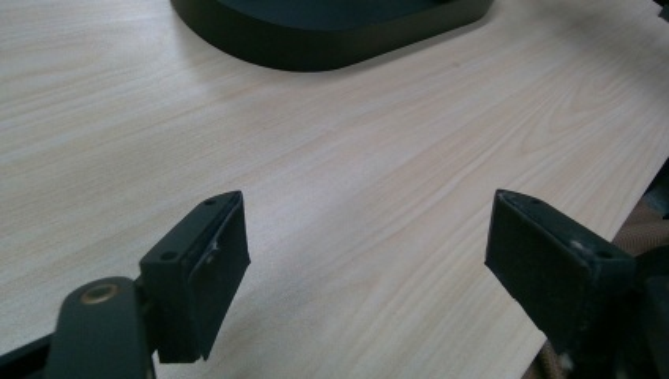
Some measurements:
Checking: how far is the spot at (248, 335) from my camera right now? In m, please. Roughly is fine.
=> 0.13
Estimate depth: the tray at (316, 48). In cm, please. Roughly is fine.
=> 19
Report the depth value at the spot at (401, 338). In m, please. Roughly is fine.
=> 0.14
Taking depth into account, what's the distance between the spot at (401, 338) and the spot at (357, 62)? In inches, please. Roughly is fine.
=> 7
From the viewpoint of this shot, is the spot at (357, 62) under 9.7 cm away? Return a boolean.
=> False
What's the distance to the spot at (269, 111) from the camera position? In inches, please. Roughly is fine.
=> 7
